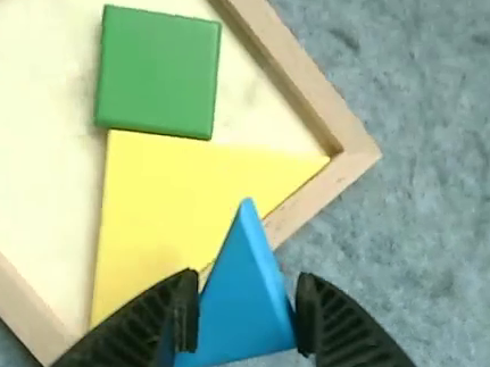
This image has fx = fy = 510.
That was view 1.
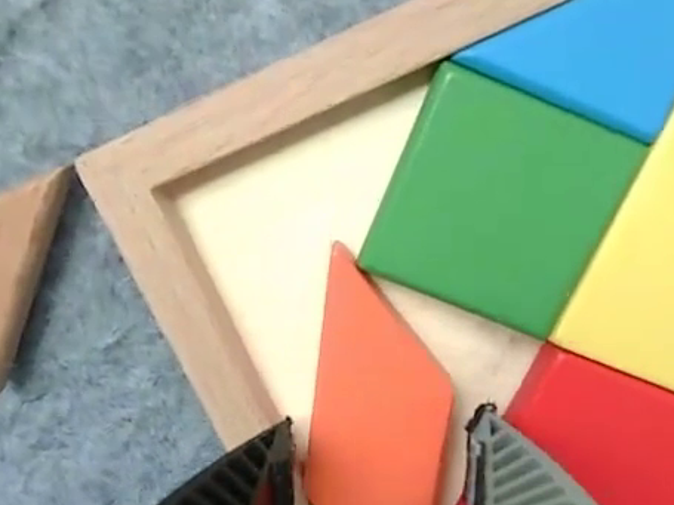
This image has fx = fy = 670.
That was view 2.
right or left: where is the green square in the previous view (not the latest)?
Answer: left
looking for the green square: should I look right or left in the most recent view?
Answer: right
